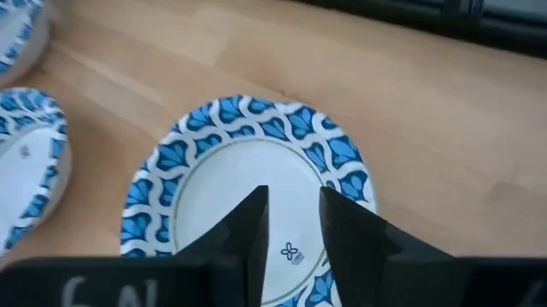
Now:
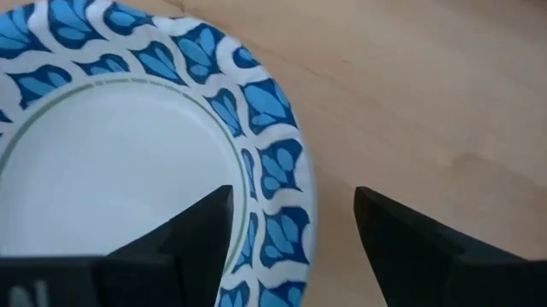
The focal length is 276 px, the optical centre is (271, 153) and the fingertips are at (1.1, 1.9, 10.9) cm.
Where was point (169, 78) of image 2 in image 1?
[279, 137]
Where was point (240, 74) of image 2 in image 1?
[326, 133]
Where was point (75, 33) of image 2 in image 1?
[230, 115]
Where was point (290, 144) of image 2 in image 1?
[359, 173]
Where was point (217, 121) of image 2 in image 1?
[309, 164]
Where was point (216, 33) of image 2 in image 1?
[311, 110]
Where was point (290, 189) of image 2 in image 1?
[360, 201]
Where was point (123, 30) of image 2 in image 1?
[257, 112]
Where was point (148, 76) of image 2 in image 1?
[265, 137]
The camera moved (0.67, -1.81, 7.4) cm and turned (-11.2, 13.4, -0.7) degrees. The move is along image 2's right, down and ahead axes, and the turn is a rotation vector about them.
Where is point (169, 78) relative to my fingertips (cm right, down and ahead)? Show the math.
Match in image 1: (279, 137)
Lens distortion: small
With the camera's turn undone = (279, 137) rotated by (11.2, -13.4, 0.7) degrees = (213, 80)
Parallax in x = 213 - 169 = 44 px
Pixels from centre = 213 - 271 = -58 px
Depth = (focal length * move right - pixels from centre * move ahead) / parallax = (276 * 0.67 - (-58) * 7.4) / 44 = (184.92 - (-429.2)) / 44 = 614.12 / 44 = 14.0 cm
Right of the camera = (x - centre x) * depth / focal length = (169 - 271) * 14.0 / 276 = -5.2 cm
Down from the camera = (y - centre y) * depth / focal length = (78 - 153) * 14.0 / 276 = -3.8 cm
From the fingertips = (right, down, depth) - fingertips = (-5.2, -3.8, 14.0) - (1.1, 1.9, 10.9) = (-6.3, -5.7, 3.1) cm
Would closing now pinch that exact spot? no
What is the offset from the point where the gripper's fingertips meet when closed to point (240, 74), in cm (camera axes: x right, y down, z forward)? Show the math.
Match in image 1: (326, 133)
Lens distortion: small
With the camera's turn undone = (326, 133) rotated by (11.2, -13.4, 0.7) degrees = (262, 78)
Parallax in x = 262 - 240 = 22 px
Pixels from centre = 262 - 271 = -9 px
Depth = (focal length * move right - pixels from centre * move ahead) / parallax = (276 * 0.67 - (-9) * 7.4) / 22 = (184.92 - (-66.6)) / 22 = 251.52 / 22 = 11.4 cm
Right of the camera = (x - centre x) * depth / focal length = (240 - 271) * 11.4 / 276 = -1.3 cm
Down from the camera = (y - centre y) * depth / focal length = (74 - 153) * 11.4 / 276 = -3.3 cm
From the fingertips = (right, down, depth) - fingertips = (-1.3, -3.3, 11.4) - (1.1, 1.9, 10.9) = (-2.4, -5.2, 0.5) cm
Would closing now pinch that exact spot? no
